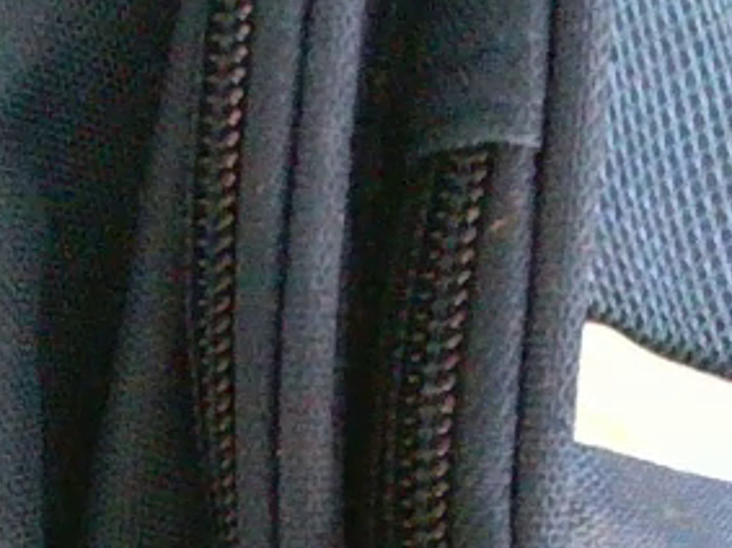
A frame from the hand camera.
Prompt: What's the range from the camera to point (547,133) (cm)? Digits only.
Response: 8.6

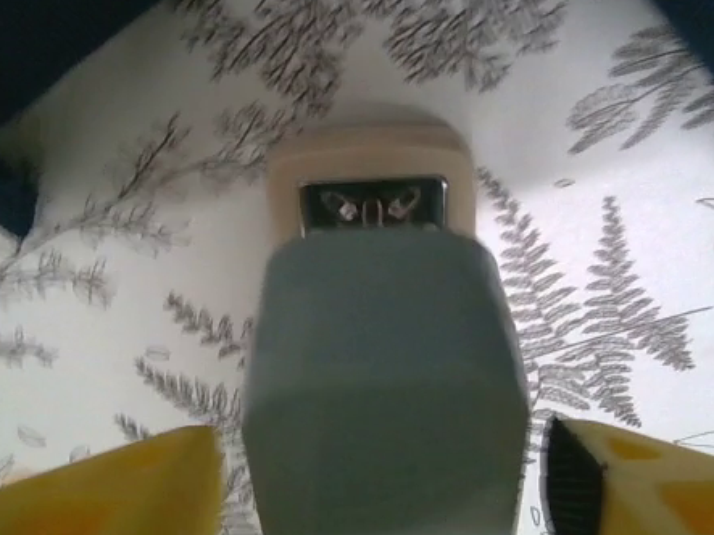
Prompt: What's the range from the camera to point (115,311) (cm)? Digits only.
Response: 14.2

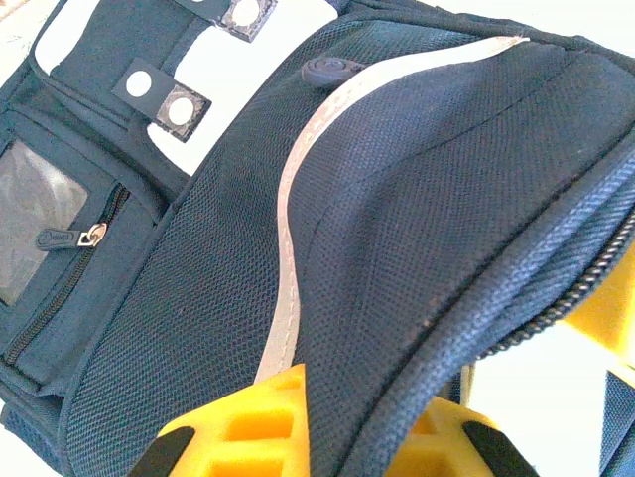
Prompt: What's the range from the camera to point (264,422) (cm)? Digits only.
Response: 7.0

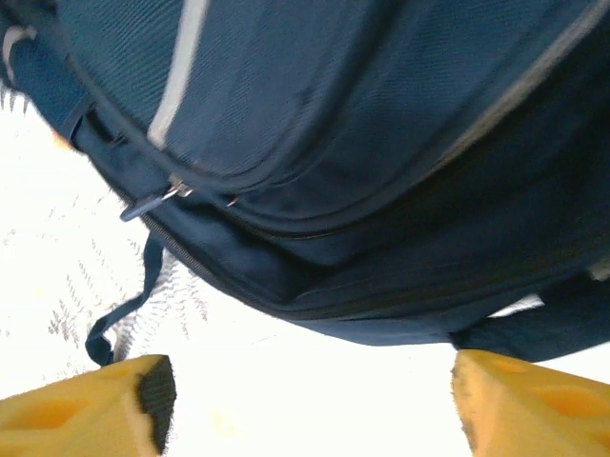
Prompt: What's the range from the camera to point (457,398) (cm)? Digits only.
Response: 9.4

